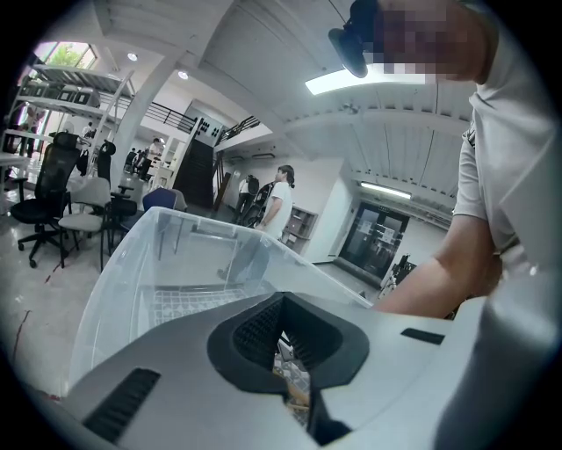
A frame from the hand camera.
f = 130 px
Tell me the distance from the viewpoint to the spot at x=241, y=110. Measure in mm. It's roughly 4496 millimetres from the lens.
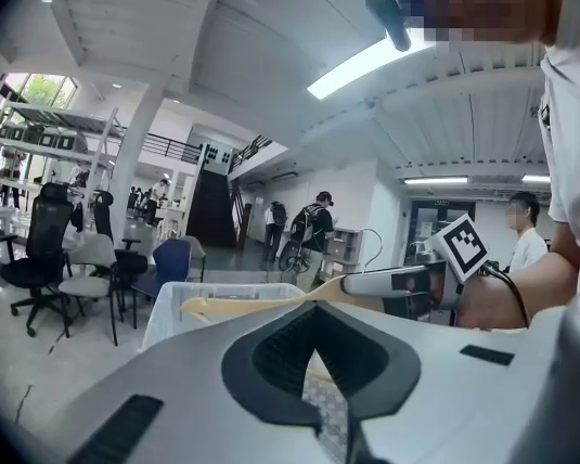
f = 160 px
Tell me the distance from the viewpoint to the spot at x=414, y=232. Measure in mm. It's roughly 3936 millimetres from the lens.
